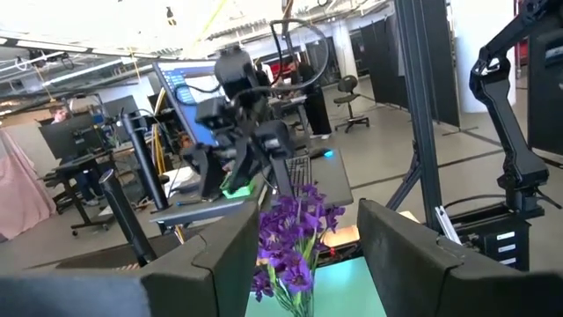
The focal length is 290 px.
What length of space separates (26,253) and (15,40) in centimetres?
262.8

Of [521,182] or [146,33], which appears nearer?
[521,182]

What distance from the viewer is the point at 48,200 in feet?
15.606

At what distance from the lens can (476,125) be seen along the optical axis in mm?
3621

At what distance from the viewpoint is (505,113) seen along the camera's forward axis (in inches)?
28.31

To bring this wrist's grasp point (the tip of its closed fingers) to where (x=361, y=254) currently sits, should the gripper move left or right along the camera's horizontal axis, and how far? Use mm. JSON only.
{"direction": "right", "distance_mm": 197}

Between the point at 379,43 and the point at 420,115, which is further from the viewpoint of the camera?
the point at 379,43

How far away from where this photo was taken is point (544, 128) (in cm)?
247.8

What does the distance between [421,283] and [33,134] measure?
19.853 feet

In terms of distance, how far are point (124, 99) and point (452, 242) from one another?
570.4 centimetres

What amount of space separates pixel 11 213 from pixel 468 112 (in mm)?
6848

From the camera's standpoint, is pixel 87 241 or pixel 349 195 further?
pixel 87 241

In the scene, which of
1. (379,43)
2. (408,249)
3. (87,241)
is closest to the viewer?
(408,249)

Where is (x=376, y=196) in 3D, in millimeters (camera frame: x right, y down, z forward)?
(892, 345, 2759)

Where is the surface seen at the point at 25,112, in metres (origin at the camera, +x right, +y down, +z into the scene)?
(-4.242, -0.800, 4.619)

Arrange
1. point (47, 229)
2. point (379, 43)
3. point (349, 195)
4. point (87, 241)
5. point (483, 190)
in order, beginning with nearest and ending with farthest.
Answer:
point (349, 195) → point (483, 190) → point (87, 241) → point (47, 229) → point (379, 43)

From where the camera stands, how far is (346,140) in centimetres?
453.3

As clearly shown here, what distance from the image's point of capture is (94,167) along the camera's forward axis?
3.715 meters

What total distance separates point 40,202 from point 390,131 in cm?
574.2

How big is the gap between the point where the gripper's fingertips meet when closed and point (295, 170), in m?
1.215

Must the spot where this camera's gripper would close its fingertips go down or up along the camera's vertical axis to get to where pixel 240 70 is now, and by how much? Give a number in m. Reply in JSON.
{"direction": "up", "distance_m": 0.153}

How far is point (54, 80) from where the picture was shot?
4.691 m

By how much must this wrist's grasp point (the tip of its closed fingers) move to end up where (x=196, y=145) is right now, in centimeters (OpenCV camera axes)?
(-14.2, -4.2, 32.2)

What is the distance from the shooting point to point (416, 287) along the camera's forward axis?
0.068m

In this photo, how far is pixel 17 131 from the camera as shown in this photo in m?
4.421

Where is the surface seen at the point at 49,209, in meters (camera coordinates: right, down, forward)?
(-3.970, 0.813, 4.775)

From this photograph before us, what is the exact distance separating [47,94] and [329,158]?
5402mm
